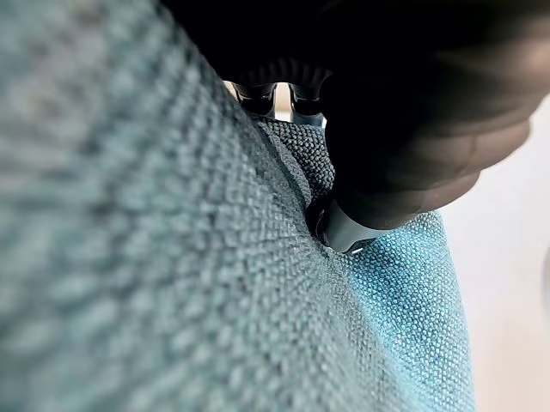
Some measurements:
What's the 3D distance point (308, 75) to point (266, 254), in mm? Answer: 59 mm
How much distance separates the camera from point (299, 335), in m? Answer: 0.066 m
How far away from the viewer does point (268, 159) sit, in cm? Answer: 7.7 cm
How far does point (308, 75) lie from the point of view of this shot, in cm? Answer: 8.5 cm
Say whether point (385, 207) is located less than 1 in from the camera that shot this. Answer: no
